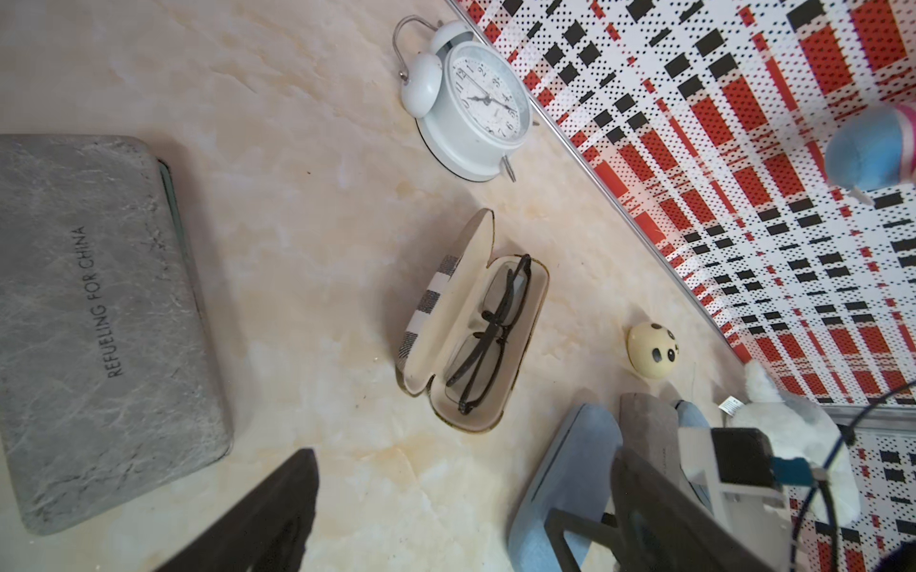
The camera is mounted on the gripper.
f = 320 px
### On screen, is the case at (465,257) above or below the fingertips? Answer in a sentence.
In the frame, the case at (465,257) is above the fingertips.

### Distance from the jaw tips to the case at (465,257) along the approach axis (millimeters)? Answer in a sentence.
In the gripper's forward direction, the gap from the tips to the case measures 169 mm.

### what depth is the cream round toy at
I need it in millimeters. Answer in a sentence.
The cream round toy has a depth from the camera of 394 mm.

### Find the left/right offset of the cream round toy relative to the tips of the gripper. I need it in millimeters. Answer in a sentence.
To line the gripper up with the cream round toy, it needs to move 235 mm to the right.

